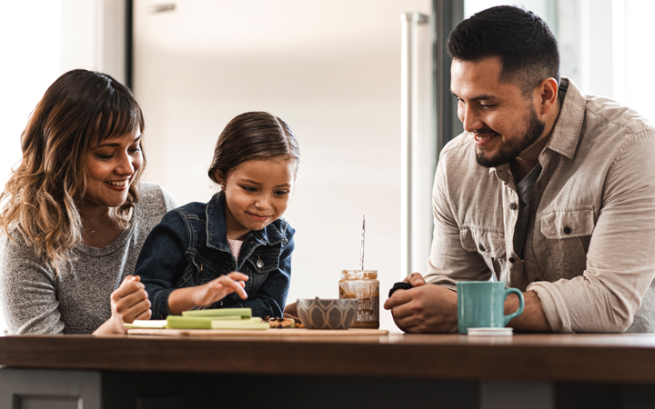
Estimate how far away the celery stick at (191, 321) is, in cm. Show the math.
Endpoints: (166, 322), (211, 322)
Physical size ≈ 8.4 cm
Size in the image = 211 - 166 = 45 px
Focal length ≈ 1560 px
Depth = focal length × physical size / size in the image = 1560 × 8.4 / 45 = 291.2 cm
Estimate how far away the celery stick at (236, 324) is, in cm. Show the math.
Endpoints: (211, 323), (269, 323)
Physical size ≈ 10.9 cm
Size in the image = 269 - 211 = 58 px
Depth = focal length × physical size / size in the image = 1560 × 10.9 / 58 = 293.2 cm
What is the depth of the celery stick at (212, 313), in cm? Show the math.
Endpoints: (182, 313), (251, 313)
Physical size ≈ 13.3 cm
Size in the image = 251 - 182 = 69 px
Depth = focal length × physical size / size in the image = 1560 × 13.3 / 69 = 300.7 cm
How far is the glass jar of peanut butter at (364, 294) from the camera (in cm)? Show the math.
Endpoints: (359, 269), (359, 328)
Physical size ≈ 11.9 cm
Size in the image = 328 - 269 = 59 px
Depth = focal length × physical size / size in the image = 1560 × 11.9 / 59 = 314.6 cm
